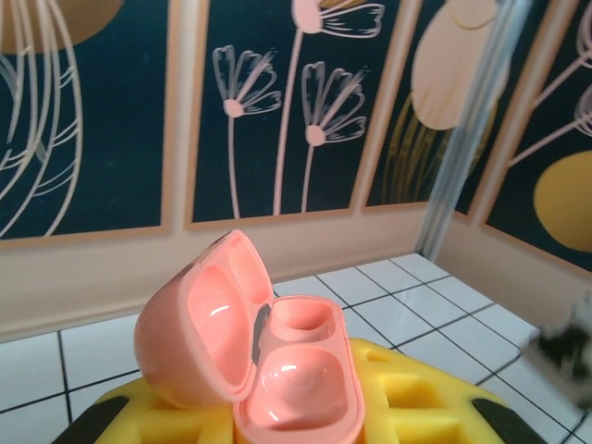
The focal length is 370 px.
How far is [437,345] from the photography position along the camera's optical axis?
55.0cm

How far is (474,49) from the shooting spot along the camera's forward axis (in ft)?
2.304

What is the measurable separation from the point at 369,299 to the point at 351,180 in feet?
0.701

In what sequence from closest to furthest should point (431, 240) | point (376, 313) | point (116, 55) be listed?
point (116, 55)
point (376, 313)
point (431, 240)

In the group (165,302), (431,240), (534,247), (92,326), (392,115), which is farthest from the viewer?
(431,240)

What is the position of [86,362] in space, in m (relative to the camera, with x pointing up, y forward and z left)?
(-0.157, 0.412, 0.236)

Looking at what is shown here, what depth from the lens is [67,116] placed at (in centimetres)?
38.7

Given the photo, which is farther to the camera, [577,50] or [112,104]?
[577,50]

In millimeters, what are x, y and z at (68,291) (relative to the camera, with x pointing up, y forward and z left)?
(-87, 468, 291)

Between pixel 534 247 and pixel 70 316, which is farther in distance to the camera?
pixel 534 247

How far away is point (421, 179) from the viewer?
31.01 inches

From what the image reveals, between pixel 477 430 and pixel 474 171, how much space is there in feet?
2.722

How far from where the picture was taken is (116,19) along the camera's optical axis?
37.5 centimetres

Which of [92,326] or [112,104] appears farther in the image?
[92,326]

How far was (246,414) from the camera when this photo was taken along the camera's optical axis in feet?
0.202

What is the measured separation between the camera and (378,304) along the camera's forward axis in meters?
0.621

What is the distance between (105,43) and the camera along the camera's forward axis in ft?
1.241

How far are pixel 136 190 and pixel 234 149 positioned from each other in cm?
14.1

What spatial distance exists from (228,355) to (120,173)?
43.5cm

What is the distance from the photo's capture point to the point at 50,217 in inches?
16.55

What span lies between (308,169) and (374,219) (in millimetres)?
223

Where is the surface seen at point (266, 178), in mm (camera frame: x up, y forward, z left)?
(71, 564, 42)

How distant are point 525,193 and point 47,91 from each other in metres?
0.785
